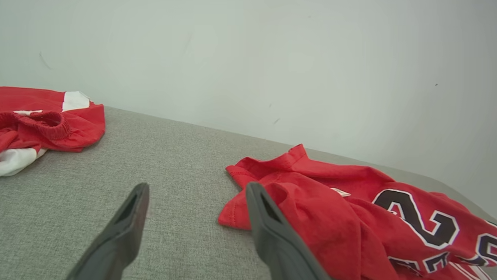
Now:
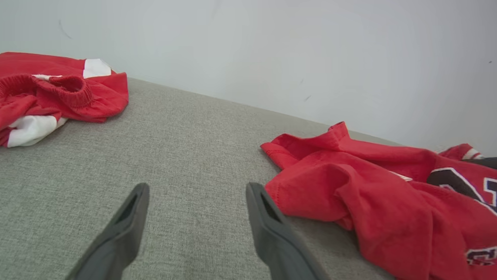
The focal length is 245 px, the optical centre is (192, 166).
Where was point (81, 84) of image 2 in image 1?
[60, 119]
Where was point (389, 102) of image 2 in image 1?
[349, 123]
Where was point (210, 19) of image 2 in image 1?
[182, 53]
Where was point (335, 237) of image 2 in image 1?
hidden
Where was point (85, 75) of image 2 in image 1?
[64, 108]
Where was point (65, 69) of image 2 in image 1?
[45, 103]
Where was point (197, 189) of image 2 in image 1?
[164, 210]
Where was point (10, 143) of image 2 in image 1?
out of view
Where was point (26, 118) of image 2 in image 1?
[8, 151]
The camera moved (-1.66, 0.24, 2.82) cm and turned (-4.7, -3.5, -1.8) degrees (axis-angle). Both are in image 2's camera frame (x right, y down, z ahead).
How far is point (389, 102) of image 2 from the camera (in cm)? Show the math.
Same point in image 1: (349, 123)
Lens distortion: too large to triangulate
Depth ~ 56.1 cm
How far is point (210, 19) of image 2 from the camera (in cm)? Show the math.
Same point in image 1: (182, 53)
Lens distortion: small
With the camera's turn undone = (182, 53) rotated by (4.7, 3.5, 1.8) degrees = (201, 28)
Disparity in x = 201 - 210 = -9 px, too small to triangulate
Depth ~ 48.0 cm
